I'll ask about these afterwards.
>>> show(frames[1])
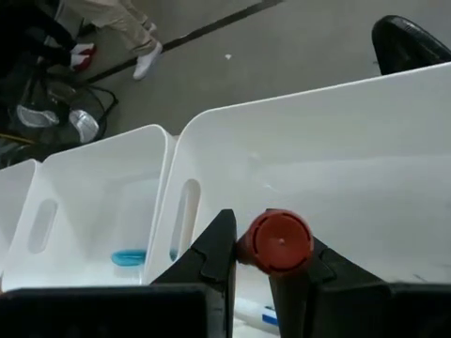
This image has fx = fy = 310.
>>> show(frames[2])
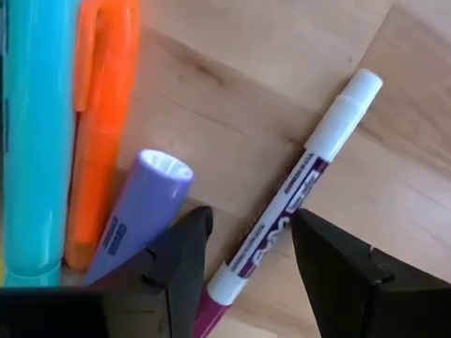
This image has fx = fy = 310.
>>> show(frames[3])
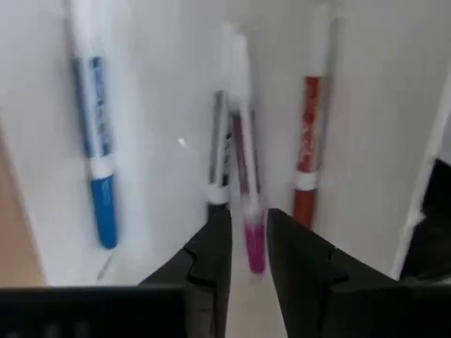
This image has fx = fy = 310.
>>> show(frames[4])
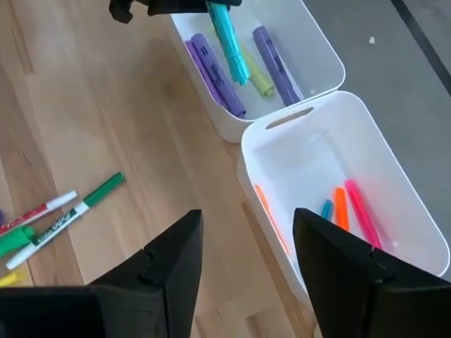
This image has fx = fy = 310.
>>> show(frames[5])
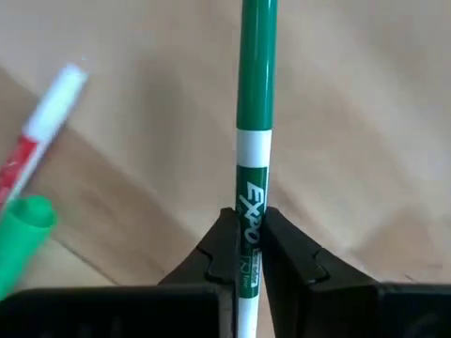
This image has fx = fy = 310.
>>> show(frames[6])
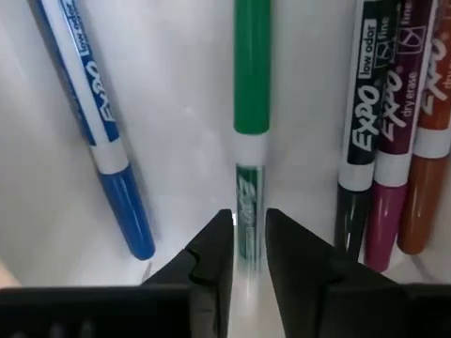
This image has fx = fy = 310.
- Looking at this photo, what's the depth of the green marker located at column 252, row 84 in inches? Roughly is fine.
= 3
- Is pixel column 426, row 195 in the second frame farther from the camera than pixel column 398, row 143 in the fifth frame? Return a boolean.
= False
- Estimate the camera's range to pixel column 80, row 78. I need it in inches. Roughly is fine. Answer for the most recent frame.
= 4
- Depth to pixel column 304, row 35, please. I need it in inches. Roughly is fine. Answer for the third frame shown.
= 5
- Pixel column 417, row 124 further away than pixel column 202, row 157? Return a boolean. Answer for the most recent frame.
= False
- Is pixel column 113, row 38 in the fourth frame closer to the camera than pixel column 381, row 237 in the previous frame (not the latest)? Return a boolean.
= False
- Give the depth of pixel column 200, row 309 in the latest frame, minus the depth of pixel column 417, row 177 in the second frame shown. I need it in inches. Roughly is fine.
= -2
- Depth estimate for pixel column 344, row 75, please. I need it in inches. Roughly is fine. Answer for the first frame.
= 49
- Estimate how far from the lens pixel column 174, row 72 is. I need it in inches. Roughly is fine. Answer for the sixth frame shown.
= 4
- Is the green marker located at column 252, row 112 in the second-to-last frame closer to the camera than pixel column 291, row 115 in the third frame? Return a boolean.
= True
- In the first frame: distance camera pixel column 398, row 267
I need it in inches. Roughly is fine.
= 7
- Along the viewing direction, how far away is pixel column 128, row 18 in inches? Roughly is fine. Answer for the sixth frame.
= 4
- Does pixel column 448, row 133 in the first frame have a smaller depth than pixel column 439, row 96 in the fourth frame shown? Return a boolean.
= True
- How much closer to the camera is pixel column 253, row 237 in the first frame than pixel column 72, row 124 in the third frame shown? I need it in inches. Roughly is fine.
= 4
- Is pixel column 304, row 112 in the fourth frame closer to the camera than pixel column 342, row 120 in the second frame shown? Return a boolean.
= False
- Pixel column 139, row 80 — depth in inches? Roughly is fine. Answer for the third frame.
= 6
